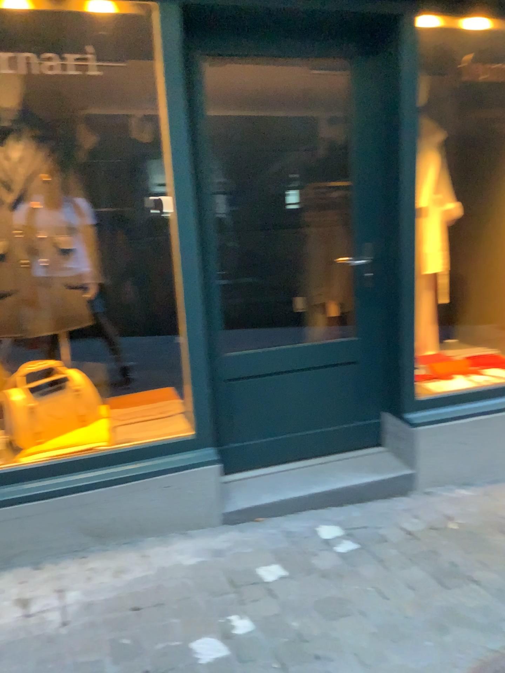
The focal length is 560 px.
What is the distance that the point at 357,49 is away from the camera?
7.89 feet

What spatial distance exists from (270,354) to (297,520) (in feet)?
2.38

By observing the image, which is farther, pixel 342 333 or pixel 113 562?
pixel 342 333

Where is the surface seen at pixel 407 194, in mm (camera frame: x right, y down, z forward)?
(686, -591, 2443)

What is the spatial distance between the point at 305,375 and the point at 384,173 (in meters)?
1.00

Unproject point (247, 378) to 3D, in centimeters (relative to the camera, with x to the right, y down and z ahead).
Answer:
(-2, 23, 254)

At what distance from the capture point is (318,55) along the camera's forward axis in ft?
7.82

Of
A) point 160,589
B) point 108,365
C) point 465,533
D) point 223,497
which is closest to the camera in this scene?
point 160,589

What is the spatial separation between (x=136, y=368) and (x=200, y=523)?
3.20 ft

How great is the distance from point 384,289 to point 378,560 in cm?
120

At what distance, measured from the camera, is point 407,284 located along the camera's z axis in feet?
8.28

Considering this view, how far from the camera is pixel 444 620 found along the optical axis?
1.74 m

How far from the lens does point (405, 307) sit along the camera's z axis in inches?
100

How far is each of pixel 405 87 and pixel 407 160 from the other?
299mm

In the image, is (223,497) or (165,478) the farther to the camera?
(223,497)

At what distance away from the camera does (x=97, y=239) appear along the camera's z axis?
215cm

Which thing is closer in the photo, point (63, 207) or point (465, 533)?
point (465, 533)

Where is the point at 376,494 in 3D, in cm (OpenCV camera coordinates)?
(56, 74, 250)

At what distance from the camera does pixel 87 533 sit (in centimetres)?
217

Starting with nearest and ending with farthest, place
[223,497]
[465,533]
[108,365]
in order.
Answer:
1. [465,533]
2. [223,497]
3. [108,365]

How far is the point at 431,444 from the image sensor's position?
8.38 ft

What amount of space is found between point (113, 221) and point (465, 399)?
1782 millimetres

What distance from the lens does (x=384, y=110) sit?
2480mm
